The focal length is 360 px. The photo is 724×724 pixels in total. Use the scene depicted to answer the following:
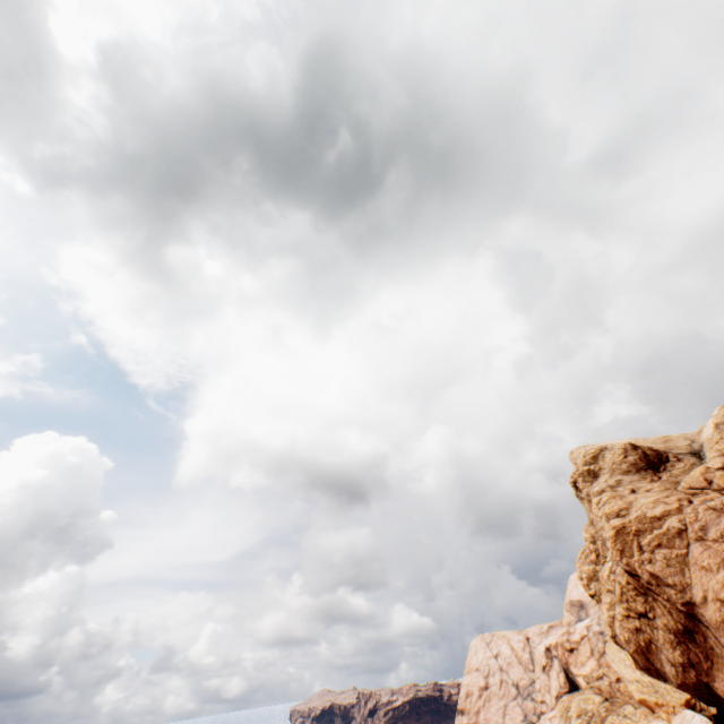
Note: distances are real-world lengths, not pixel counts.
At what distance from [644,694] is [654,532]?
212 ft

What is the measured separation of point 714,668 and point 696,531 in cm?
814

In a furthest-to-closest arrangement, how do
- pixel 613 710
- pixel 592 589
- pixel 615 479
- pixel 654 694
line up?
pixel 613 710, pixel 654 694, pixel 615 479, pixel 592 589

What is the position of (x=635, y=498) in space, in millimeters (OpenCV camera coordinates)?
(24645, 12297, 32656)

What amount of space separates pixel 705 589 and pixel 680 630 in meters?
4.00

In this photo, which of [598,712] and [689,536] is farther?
[598,712]

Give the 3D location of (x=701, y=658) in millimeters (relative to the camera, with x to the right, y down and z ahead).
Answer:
(22332, 19508, 23781)

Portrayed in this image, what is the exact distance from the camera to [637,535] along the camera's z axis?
2759 cm

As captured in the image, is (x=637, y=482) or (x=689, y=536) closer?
(x=689, y=536)

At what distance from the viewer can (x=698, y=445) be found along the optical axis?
3784 cm

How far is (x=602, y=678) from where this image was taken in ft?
248

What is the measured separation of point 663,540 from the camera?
26.3m

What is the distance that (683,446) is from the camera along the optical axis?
38500mm

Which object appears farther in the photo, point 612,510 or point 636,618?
point 612,510

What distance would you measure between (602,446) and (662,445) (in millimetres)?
5800

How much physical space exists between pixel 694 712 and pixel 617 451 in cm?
5028

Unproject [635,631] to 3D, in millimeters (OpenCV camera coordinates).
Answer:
(20530, 20275, 27203)

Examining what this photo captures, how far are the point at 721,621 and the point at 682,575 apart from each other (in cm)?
276

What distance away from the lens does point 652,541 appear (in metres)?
26.7

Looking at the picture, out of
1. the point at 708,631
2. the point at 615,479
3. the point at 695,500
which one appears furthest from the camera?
the point at 615,479

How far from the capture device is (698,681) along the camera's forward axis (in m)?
23.9

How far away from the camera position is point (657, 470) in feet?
120

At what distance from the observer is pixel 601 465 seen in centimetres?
4059
